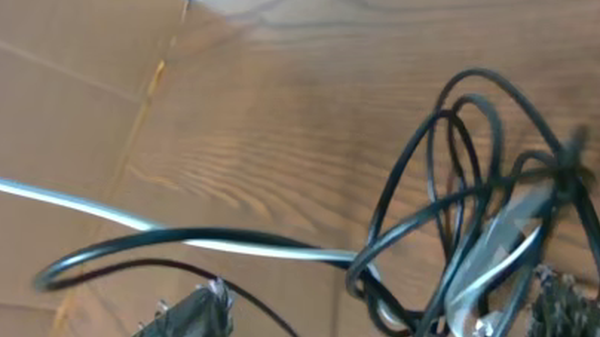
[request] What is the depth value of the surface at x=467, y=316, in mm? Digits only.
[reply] 275
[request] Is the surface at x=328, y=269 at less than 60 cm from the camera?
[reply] yes
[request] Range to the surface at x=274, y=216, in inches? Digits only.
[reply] 19
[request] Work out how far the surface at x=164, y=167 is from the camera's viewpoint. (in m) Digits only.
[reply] 0.76
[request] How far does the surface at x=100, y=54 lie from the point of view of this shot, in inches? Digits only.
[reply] 35
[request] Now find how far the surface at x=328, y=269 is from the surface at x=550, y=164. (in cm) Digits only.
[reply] 20
